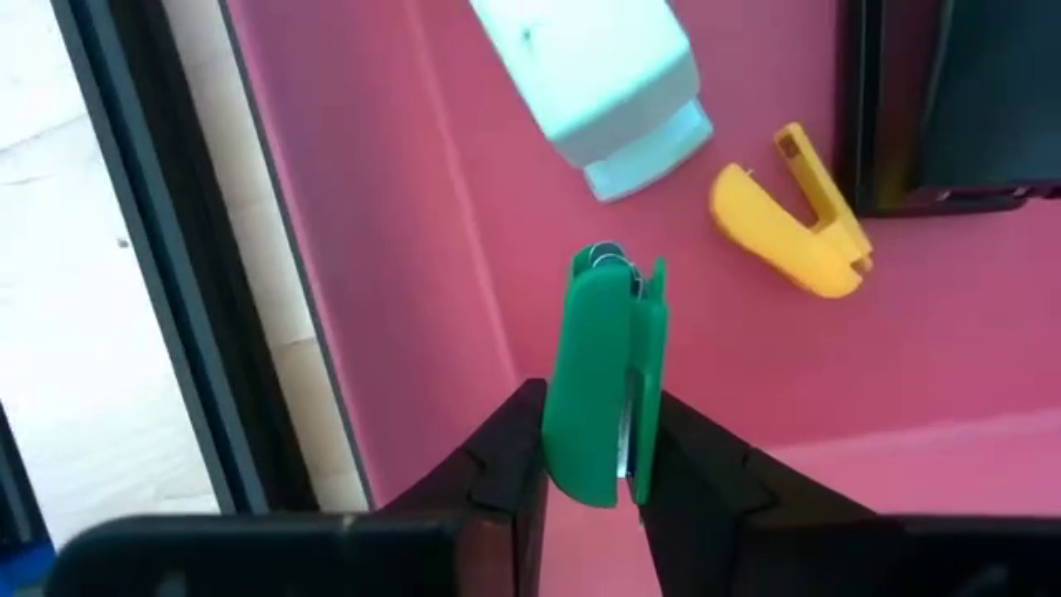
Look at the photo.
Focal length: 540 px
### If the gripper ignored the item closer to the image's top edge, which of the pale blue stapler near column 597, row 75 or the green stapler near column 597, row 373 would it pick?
the green stapler

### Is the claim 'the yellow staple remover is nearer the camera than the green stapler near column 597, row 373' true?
no

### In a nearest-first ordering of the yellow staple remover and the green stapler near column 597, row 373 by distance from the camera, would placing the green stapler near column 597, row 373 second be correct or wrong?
wrong

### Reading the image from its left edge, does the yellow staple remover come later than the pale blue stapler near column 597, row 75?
yes

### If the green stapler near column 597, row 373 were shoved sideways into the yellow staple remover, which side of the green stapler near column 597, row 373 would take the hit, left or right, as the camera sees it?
right

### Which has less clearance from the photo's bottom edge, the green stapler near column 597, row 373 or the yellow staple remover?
the green stapler

